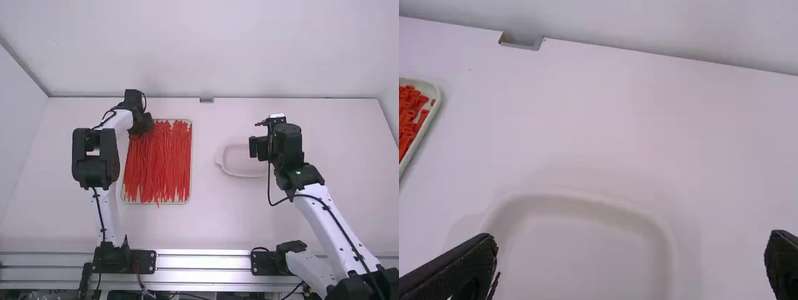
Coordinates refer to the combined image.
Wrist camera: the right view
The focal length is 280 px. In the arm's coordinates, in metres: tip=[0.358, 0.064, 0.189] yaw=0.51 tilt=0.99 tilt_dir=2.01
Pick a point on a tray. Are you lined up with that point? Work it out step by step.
Tray: at (430, 108)
Spot straight below the gripper: (612, 290)
Gap right in the image ≈ -0.243 m
Gap up in the image ≈ 0.209 m
Image right, in the arm's axes = (cos(yaw), sin(yaw)) = (cos(0.51), sin(0.51)) = (0.873, 0.488)
Image up, in the arm's axes = (-sin(yaw), cos(yaw)) = (-0.488, 0.873)
Move = gap right × image right + gap up × image up = -0.243 × (0.873, 0.488) + 0.209 × (-0.488, 0.873) = (-0.314, 0.064) m
Target = tip + move = (0.358, 0.064) + (-0.314, 0.064) = (0.044, 0.128) m
Length of the move = √((-0.314)² + 0.064²) = 0.320 m
Lined up (within 0.02 m)? 0.320 ≥ 0.02, so no
